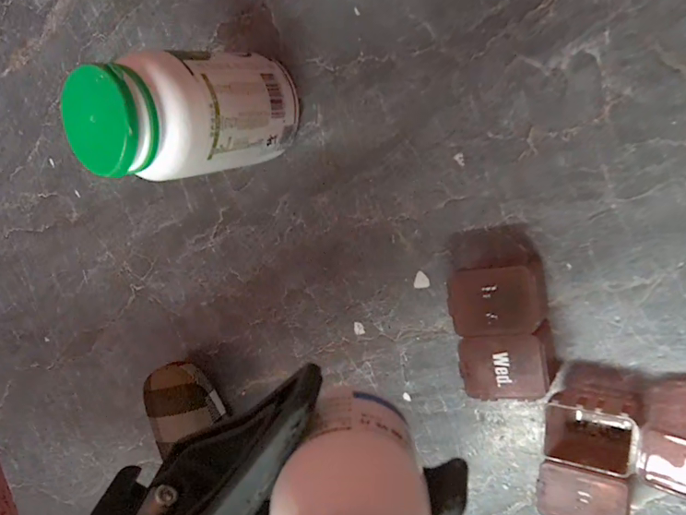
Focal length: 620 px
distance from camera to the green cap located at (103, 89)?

~23.6 cm

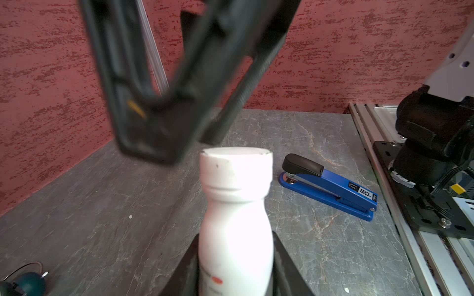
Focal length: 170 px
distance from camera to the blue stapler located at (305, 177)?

~28.9 cm

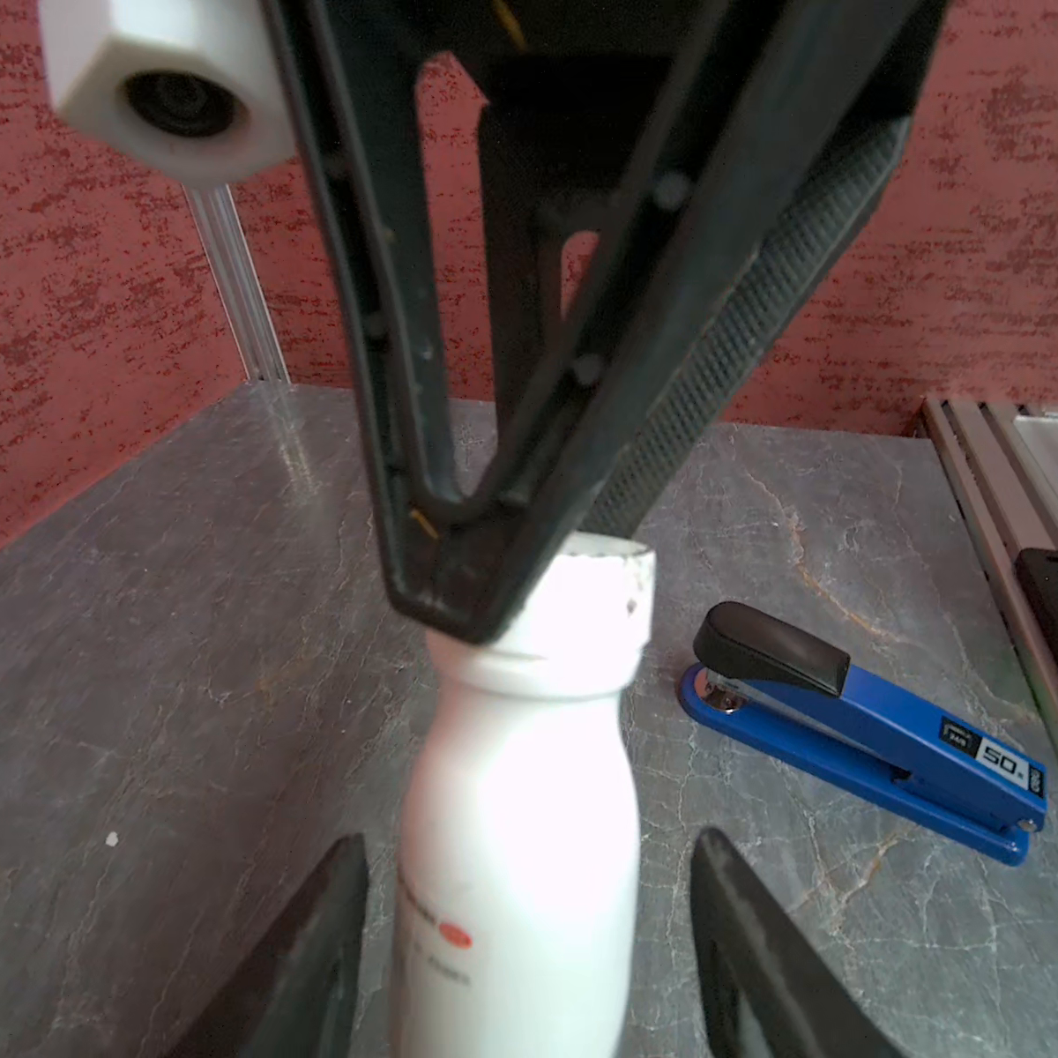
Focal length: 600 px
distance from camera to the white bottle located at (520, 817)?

~7.1 cm

